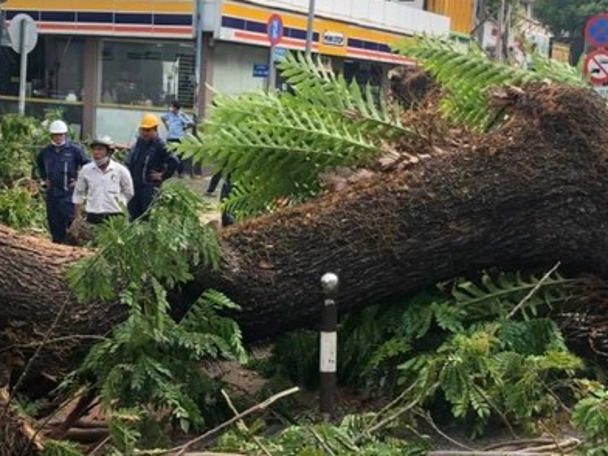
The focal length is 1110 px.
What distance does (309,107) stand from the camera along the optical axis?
7.14 meters

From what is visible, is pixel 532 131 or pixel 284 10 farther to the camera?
pixel 284 10

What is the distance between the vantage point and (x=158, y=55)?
2359 cm

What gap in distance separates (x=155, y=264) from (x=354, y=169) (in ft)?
5.99

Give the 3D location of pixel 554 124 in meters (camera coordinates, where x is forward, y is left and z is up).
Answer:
(6.37, -1.43, 0.59)

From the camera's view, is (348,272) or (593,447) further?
(348,272)

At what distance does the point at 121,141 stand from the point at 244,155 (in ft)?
55.1

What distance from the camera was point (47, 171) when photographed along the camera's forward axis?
34.0ft

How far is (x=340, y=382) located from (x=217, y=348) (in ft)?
3.77

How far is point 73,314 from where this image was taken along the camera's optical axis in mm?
5517

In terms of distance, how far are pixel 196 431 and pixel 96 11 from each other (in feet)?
63.0

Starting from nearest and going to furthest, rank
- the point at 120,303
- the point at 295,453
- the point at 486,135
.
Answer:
the point at 295,453 < the point at 120,303 < the point at 486,135

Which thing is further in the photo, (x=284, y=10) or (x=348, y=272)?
(x=284, y=10)

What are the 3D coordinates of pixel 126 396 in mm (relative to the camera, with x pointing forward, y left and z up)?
(5391, 866, -819)

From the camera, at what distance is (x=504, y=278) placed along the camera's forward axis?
6.61 meters

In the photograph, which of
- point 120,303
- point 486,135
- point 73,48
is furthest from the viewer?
point 73,48

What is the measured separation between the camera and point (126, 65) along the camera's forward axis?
78.6 ft

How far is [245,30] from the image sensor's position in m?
23.8

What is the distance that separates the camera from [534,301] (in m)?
6.51

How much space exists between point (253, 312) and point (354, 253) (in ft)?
2.13

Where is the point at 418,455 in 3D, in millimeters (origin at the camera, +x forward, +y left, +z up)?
(4975, -505, -1010)

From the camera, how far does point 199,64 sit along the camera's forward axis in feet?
72.3

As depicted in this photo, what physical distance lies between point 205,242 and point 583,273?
251 cm
